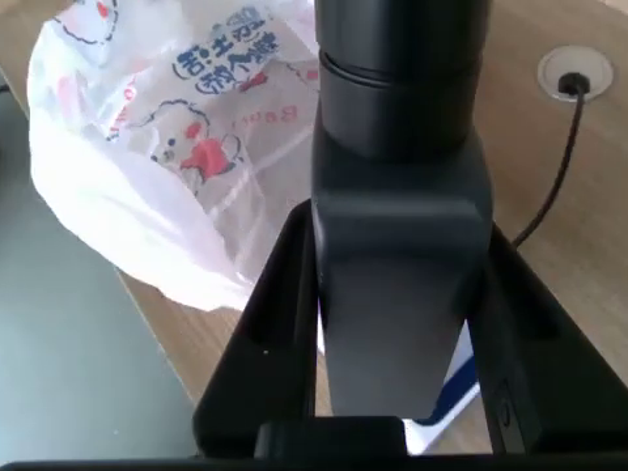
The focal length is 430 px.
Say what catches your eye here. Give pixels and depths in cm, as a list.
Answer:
- scanner (457,380): 21.5 cm
- bottle (395,236): 7.9 cm

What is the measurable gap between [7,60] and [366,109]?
24.53 inches

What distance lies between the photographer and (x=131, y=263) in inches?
10.83

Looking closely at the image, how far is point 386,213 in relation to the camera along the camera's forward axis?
0.077 meters

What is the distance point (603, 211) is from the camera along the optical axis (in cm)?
28.2

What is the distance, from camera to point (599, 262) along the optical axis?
26.9cm

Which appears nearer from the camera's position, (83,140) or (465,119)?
(465,119)

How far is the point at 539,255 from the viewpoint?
0.280m

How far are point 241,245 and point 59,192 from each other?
0.425ft

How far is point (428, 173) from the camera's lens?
0.080m

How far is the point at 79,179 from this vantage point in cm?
23.6

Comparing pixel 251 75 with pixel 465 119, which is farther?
pixel 251 75

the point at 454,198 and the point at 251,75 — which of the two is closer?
the point at 454,198

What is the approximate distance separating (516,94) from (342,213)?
0.329 m

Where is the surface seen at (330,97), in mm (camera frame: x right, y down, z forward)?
(3, -26, 80)

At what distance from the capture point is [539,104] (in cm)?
33.2

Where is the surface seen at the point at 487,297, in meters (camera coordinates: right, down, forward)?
(0.038, 0.014, 0.092)

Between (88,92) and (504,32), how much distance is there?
1.156ft
